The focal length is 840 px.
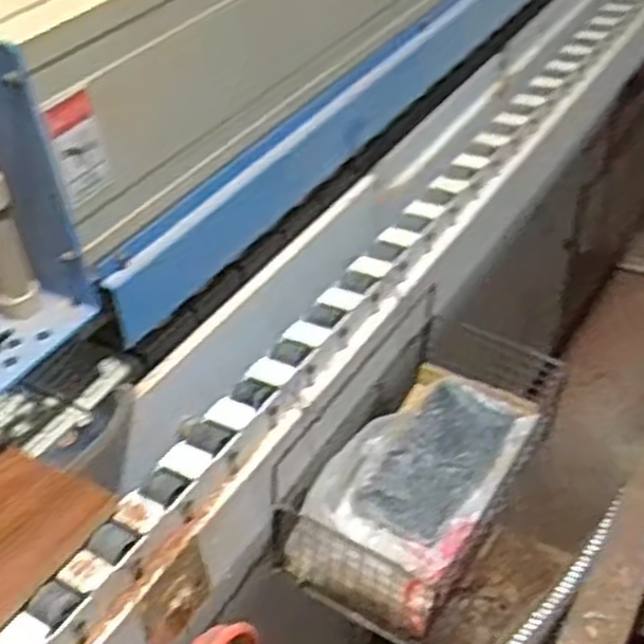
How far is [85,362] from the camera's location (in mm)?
614

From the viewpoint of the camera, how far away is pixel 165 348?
63.9 cm

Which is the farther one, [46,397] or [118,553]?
[46,397]

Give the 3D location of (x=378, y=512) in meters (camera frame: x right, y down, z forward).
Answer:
(0.045, 0.155, 0.672)

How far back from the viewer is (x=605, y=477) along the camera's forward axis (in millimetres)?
1653

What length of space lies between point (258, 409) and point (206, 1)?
0.288m

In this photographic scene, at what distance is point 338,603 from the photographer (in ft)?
2.061

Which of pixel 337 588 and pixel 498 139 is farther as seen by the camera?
pixel 498 139

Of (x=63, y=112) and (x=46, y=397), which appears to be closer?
(x=63, y=112)

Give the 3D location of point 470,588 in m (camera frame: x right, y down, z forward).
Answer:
(0.278, 0.501, 1.555)

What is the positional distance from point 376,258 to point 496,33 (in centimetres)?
44.8

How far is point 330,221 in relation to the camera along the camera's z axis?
807mm

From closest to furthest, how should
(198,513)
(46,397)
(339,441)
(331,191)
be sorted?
(198,513) → (46,397) → (339,441) → (331,191)

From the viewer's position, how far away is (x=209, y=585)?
21.88 inches

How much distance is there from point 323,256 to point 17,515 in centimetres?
41.9

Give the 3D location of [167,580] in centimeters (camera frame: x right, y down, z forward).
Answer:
(-9.6, 16.0, 50.2)

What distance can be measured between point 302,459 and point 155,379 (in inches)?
5.01

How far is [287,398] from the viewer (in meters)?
0.602

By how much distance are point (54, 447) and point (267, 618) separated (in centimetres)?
66.7

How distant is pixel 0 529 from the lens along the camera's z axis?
1.573ft

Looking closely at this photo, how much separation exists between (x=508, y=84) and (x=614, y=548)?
582 mm

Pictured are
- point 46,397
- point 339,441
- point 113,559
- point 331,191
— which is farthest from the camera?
point 331,191

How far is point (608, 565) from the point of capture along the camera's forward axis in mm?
824
